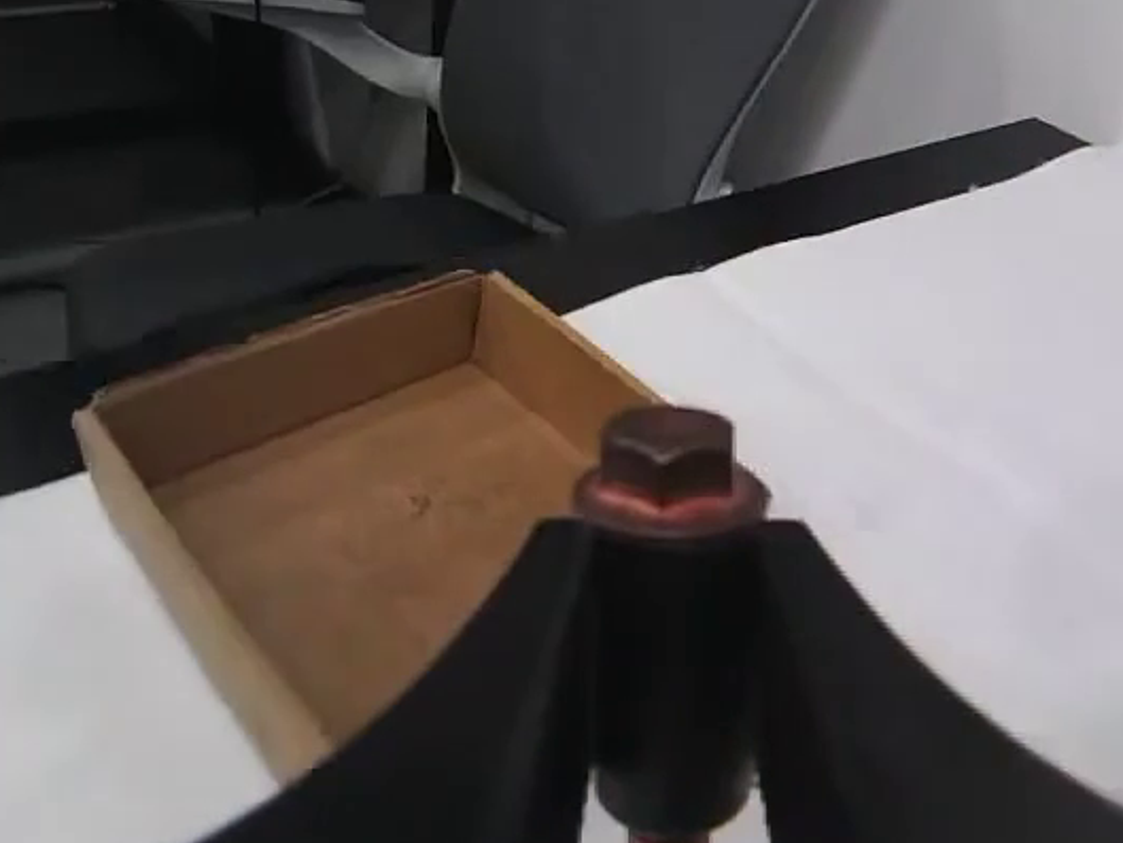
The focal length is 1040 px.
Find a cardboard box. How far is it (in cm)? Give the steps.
Pixel: (323, 487)
Opposite edges: (168, 605), (572, 329)
Size in the image = √((572 − 168)² + (605 − 329)²) = 489 px
Real size ≈ 15.8 cm
Depth = focal length × real size ÷ size in the image = 1040 × 15.8 ÷ 489 = 33.6 cm
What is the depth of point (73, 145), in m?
1.929
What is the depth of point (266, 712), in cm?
26.7
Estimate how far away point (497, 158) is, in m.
1.055
